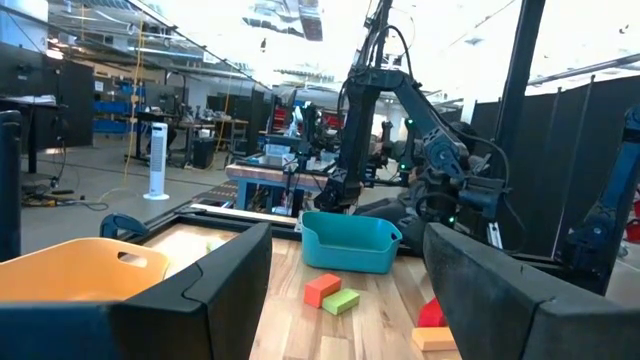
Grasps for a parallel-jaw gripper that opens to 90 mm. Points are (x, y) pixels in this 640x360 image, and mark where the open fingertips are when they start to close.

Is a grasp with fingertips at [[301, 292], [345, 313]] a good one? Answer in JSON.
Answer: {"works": true}

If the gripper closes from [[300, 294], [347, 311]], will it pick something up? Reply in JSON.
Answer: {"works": true}

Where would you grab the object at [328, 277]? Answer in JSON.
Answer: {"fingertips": [[302, 290], [349, 312]]}

